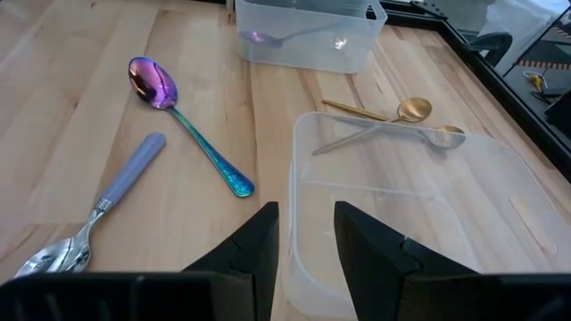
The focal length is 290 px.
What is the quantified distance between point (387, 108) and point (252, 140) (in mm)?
195

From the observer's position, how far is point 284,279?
222 mm

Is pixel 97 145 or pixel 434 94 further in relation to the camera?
pixel 434 94

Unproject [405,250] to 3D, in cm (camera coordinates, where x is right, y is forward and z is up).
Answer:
(2.9, 6.8, -2.1)

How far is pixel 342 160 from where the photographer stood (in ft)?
1.027

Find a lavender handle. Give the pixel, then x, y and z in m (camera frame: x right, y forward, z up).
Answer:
(134, 172), at (-0.130, 0.252, -0.009)

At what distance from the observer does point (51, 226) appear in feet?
0.709

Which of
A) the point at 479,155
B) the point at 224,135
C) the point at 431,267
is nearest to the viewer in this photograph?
the point at 431,267

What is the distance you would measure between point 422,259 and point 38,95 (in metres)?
0.377

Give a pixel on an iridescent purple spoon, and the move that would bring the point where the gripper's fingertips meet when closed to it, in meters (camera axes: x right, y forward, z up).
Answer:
[153,85], offset (-0.147, 0.194, 0.100)

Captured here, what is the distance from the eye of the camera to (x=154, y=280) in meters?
0.034

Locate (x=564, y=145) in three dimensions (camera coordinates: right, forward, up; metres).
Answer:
(0.363, 0.370, 0.021)

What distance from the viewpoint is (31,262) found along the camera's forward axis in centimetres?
18.7

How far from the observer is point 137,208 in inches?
9.37

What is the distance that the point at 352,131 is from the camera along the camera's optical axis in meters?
0.345

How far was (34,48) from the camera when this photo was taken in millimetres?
341

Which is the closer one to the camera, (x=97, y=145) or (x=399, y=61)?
(x=97, y=145)

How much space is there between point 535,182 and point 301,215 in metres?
0.301

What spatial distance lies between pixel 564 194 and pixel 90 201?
0.503m
